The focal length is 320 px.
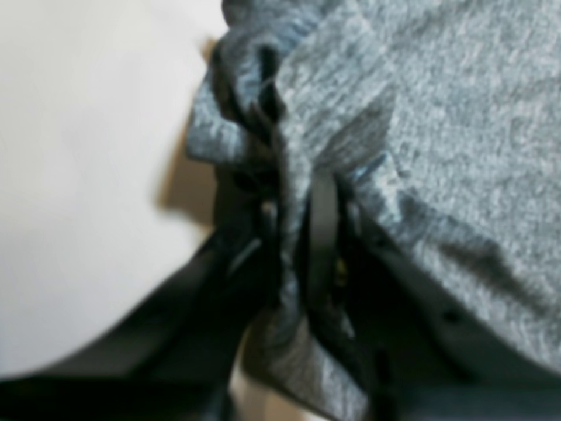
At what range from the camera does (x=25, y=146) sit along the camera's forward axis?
115mm

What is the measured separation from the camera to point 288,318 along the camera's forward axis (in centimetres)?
10.2

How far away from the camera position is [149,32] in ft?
0.408

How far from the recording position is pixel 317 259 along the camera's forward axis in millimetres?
97

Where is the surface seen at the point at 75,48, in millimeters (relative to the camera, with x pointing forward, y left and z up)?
(122, 76, 60)

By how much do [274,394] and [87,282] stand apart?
0.235 feet

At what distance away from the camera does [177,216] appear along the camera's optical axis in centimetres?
11.2

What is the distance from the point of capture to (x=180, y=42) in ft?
0.407

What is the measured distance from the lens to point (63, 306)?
0.348ft

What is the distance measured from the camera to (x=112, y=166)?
0.115 m

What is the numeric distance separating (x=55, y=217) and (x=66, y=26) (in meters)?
0.073

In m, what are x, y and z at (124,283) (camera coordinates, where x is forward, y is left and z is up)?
(0.108, 0.051, -0.024)

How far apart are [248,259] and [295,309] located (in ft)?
0.096

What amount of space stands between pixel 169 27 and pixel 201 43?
0.014 meters

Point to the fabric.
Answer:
[475, 117]
